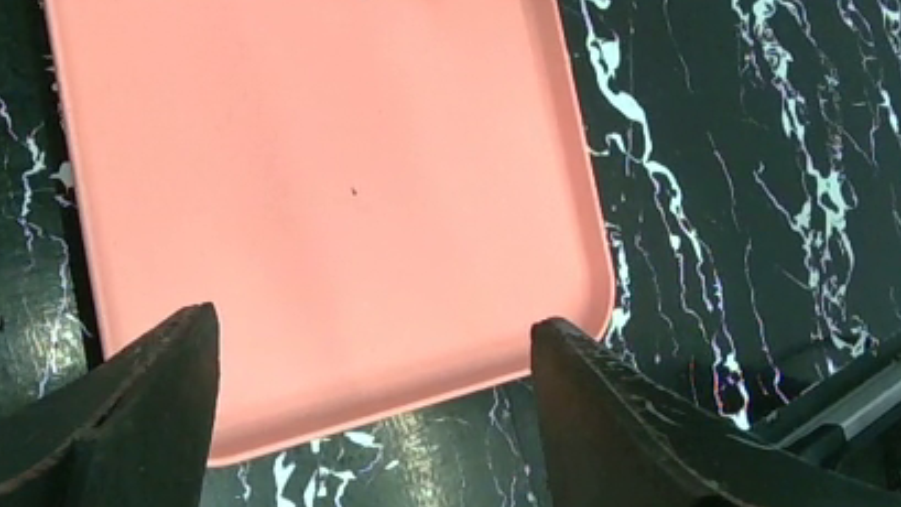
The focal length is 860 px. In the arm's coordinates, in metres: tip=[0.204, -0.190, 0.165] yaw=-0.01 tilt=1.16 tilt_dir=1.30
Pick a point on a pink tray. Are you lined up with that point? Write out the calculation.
Pink tray: at (327, 137)
Spot straight below the gripper: (136, 367)
Offset right in the image ≈ 0.065 m
Offset up in the image ≈ 0.089 m
Image right, in the arm's axes = (cos(yaw), sin(yaw)) = (cos(-0.01), sin(-0.01)) = (1.000, -0.010)
Image up, in the arm's axes = (-sin(yaw), cos(yaw)) = (0.010, 1.000)
Move = offset right × image right + offset up × image up = 0.065 × (1.000, -0.010) + 0.089 × (0.010, 1.000) = (0.066, 0.088) m
Goal = tip + move = (0.204, -0.190) + (0.066, 0.088) = (0.270, -0.102) m
Length of the move = √(0.066² + 0.088²) = 0.110 m
Lined up (within 0.02 m)? 0.110 ≥ 0.02, so no
